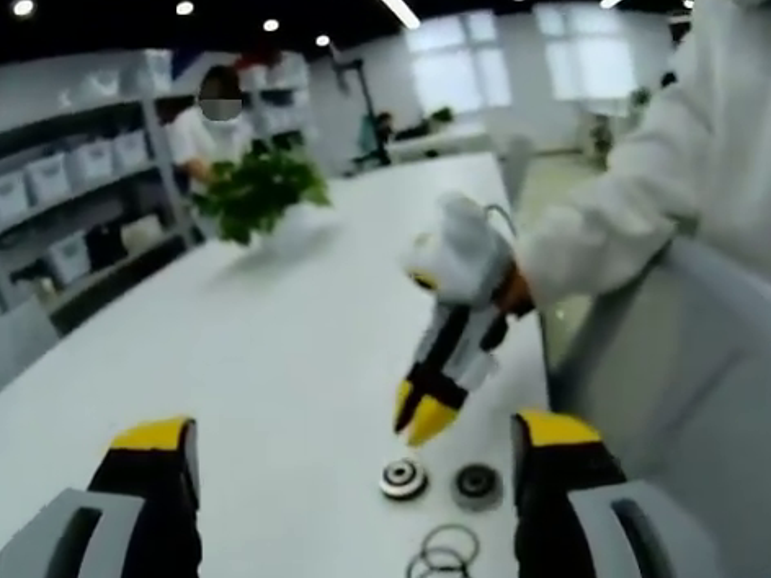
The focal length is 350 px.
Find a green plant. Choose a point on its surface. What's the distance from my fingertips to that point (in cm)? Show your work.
Where the fingertips would meet: pixel (355, 420), depth ≈ 11.6 cm
Green plant: pixel (247, 196), depth ≈ 83.1 cm
Forward = object depth - fingertip depth = 83.1 - 11.6 = 71.5 cm
Right of the fingertips ≈ -24.9 cm
Down from the fingertips ≈ -21.0 cm
Total distance = √(forward² + right² + down²) = √(71.5² + (-24.9)² + (-21.0)²) = 78.6 cm
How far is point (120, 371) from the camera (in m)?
0.55
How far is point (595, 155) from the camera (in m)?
3.77
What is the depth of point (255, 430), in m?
0.37
